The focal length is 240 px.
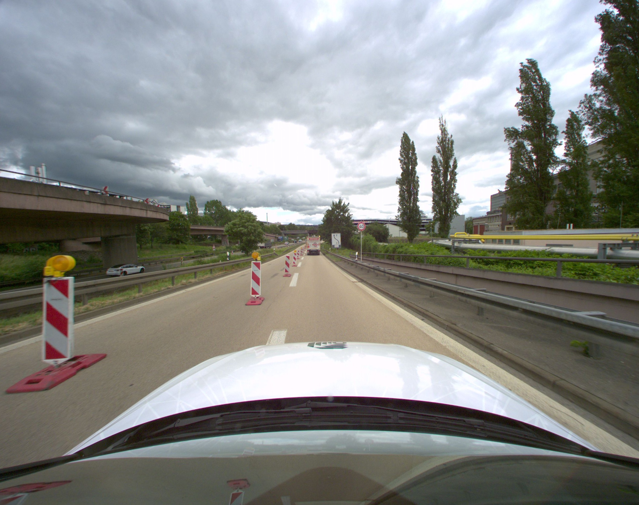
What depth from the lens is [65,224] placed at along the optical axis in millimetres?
17316

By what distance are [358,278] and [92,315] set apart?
10.6 meters

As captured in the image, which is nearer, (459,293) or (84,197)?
(459,293)

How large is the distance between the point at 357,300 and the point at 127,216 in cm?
2176

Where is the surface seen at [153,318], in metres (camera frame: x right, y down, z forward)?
(-4.16, 1.62, 5.85)

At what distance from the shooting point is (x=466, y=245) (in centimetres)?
2386

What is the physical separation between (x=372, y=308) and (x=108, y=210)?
60.5 feet

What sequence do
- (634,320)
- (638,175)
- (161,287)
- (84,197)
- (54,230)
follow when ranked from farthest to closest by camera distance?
1. (638,175)
2. (54,230)
3. (84,197)
4. (161,287)
5. (634,320)

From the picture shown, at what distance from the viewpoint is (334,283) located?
11.6 m

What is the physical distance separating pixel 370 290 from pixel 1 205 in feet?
49.6

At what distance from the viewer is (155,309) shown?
22.0ft

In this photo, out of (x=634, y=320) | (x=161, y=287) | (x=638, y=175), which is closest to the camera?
(x=634, y=320)

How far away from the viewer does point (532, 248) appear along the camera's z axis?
18.3 m

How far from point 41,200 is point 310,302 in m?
13.9

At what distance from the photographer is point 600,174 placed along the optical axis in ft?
92.1

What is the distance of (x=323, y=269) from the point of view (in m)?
19.0

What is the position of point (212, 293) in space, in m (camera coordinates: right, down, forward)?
(-4.25, 1.59, 9.10)

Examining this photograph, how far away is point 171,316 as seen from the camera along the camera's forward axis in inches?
233

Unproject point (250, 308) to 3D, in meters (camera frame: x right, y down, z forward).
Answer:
(-2.17, 1.68, 7.08)

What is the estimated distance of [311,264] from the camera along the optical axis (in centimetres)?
2455

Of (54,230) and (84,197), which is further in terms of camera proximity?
(54,230)

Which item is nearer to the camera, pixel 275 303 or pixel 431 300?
pixel 431 300

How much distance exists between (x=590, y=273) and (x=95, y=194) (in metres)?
28.5
